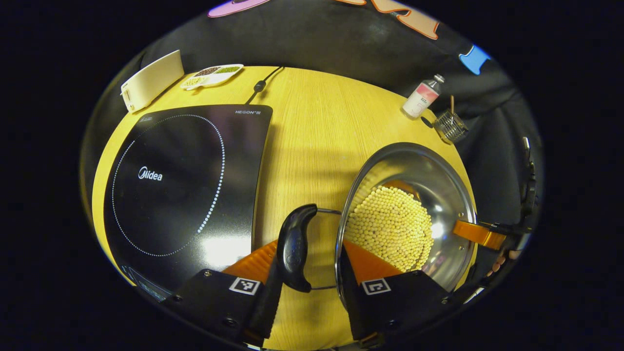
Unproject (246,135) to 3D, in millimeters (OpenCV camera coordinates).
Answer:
(-72, -54, 155)

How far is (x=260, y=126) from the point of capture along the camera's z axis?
16.6cm

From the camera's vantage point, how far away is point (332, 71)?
1.205ft

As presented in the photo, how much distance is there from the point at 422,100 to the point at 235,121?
16.53 inches

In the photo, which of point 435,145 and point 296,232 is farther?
point 435,145

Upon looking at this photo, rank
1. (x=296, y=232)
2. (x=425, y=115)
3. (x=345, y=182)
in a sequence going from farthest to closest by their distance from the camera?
(x=425, y=115)
(x=345, y=182)
(x=296, y=232)

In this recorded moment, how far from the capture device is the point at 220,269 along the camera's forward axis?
9.7 centimetres

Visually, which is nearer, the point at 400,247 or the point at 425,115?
the point at 400,247

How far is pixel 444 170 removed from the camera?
0.164m

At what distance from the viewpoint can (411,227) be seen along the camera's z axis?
0.183 meters

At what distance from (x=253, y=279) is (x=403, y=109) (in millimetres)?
489

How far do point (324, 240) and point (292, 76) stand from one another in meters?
0.410

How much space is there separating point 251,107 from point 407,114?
1.287ft

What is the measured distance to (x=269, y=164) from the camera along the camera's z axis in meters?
0.197

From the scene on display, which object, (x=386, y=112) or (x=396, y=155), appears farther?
(x=386, y=112)

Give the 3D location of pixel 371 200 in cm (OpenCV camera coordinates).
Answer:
(7.8, 3.2, 19.1)

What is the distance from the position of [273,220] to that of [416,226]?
7.95 inches

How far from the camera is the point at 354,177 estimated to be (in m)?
0.217

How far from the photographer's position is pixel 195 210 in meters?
0.112

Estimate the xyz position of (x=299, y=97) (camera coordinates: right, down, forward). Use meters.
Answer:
(-0.026, -0.185, 0.274)

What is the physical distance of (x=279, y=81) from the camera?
0.292 m

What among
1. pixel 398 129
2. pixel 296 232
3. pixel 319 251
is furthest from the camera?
pixel 398 129

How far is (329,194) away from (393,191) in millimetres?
93
